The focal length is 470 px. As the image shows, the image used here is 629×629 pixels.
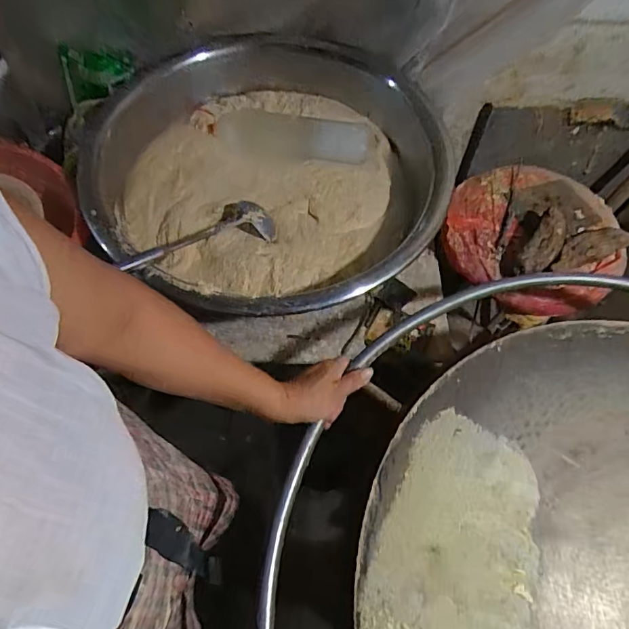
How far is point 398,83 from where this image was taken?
0.891 m

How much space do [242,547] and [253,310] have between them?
0.949 meters

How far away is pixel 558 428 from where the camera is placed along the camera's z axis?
0.537 m

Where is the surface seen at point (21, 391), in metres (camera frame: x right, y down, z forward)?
(-0.146, 0.038, 0.233)

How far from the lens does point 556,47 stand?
0.873 metres

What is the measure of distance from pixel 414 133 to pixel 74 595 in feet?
2.953

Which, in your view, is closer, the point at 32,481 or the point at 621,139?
the point at 32,481

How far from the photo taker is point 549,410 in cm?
54.6

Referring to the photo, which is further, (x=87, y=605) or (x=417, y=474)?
(x=417, y=474)

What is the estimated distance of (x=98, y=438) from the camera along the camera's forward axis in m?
0.265

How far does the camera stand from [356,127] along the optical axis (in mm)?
939

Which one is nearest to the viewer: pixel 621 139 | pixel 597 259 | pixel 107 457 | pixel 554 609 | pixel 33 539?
pixel 33 539

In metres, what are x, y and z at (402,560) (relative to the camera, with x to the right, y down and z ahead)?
(0.089, 0.248, 0.469)

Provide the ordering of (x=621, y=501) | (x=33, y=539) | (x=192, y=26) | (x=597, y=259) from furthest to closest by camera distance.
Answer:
(x=192, y=26)
(x=597, y=259)
(x=621, y=501)
(x=33, y=539)

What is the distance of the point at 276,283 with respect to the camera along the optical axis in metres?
0.759

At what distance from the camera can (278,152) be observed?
919 mm

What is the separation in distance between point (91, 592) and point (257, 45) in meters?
1.065

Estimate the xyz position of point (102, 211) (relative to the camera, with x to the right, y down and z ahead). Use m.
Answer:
(-0.324, -0.157, 0.714)

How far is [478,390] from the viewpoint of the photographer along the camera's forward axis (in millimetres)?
555

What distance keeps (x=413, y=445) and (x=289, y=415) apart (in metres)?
0.143

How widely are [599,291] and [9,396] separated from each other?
0.866 metres

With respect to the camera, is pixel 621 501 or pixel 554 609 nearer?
pixel 554 609

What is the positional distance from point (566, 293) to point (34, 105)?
3.518ft
